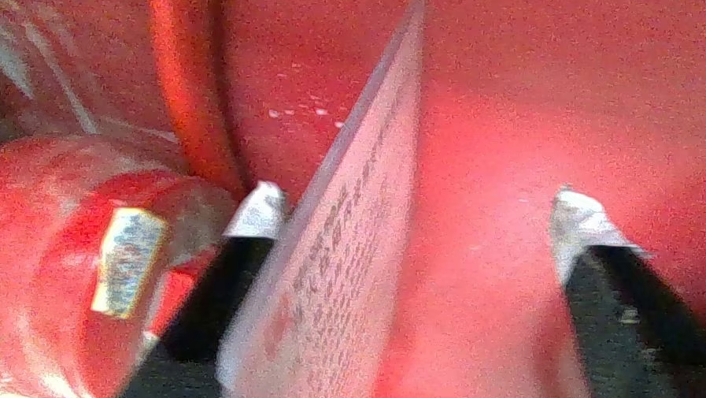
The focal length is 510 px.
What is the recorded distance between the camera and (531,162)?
0.603 ft

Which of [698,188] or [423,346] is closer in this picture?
[698,188]

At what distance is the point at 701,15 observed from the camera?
13.8cm

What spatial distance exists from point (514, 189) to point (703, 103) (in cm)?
6.8

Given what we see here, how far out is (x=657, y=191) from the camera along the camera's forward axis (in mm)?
168

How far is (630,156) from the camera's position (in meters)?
0.166

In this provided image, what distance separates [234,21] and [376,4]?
2.32 inches

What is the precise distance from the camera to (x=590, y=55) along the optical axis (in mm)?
156

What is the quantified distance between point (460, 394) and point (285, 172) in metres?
0.161

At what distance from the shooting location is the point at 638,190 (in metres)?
0.171

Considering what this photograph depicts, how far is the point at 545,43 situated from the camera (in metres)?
0.160

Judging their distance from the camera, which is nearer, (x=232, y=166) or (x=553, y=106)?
(x=553, y=106)

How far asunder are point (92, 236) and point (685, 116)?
0.620ft

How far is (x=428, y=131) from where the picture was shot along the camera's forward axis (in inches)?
7.69

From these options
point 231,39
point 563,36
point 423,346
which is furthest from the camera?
point 423,346

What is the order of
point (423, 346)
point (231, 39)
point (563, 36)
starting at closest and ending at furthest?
point (563, 36) → point (231, 39) → point (423, 346)

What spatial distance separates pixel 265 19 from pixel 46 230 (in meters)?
0.106

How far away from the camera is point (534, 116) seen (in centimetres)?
17.4

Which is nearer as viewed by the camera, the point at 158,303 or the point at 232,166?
the point at 158,303

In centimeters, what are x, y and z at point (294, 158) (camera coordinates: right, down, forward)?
(-2.5, -1.7, 23.0)

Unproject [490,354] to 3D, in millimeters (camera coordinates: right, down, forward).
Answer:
(71, 79, 252)

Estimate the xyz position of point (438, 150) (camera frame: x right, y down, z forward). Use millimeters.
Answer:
(34, -19, 198)
